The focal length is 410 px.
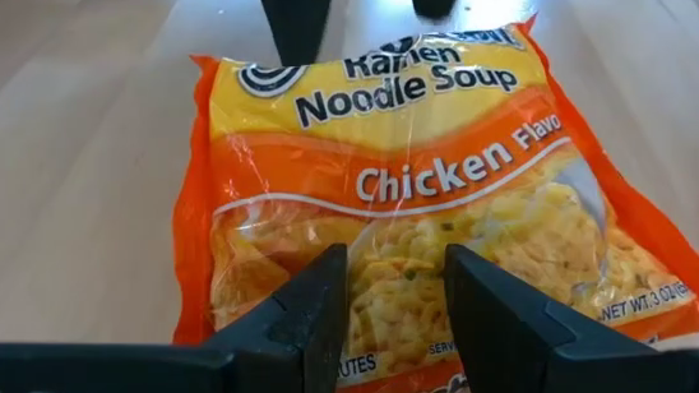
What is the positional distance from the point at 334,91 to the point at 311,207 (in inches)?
1.38

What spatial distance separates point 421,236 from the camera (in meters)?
0.106

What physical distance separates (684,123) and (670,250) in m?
0.091

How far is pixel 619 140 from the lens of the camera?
0.546ft

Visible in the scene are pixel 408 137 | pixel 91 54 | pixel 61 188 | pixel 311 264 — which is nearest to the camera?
pixel 311 264

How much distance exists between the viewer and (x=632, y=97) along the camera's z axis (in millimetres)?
183

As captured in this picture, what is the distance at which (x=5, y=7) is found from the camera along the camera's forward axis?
0.606 ft

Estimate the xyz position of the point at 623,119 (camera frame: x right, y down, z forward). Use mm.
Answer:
(118, -33, 174)

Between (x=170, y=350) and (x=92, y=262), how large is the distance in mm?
103

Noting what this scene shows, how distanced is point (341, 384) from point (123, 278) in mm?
69

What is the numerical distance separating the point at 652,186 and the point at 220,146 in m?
0.156

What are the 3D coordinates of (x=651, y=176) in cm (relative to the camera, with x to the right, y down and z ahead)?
(11.6, -0.8, 15.6)

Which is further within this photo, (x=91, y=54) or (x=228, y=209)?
(x=91, y=54)

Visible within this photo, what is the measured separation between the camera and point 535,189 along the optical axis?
11.0 cm

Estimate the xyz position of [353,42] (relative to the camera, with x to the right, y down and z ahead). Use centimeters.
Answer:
(0.2, -7.2, 19.2)

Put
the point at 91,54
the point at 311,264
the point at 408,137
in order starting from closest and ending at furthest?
the point at 311,264 < the point at 408,137 < the point at 91,54

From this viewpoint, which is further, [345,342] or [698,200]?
[698,200]

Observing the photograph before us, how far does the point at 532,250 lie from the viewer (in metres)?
0.105

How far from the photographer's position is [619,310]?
10.4cm

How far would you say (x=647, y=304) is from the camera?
0.347 feet

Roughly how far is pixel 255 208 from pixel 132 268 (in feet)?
0.144

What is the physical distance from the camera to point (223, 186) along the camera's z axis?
0.361 feet

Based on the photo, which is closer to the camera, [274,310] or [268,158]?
[274,310]
